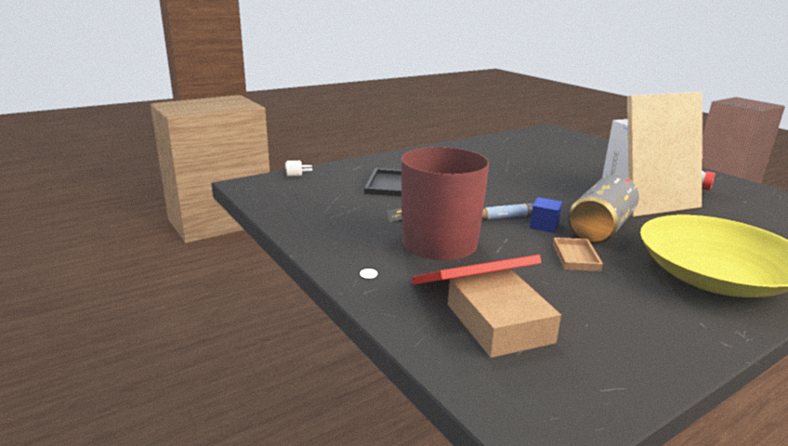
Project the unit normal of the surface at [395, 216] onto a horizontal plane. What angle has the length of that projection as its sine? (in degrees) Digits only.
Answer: 13
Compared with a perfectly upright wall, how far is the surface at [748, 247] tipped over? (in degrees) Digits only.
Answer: 48
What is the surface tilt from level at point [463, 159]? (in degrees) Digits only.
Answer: 89
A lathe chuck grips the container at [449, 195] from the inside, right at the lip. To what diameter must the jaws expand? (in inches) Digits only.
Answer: 4.2
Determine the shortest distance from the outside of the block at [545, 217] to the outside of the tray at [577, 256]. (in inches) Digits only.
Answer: 1.4
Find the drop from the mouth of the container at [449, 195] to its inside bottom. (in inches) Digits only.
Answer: 4.5
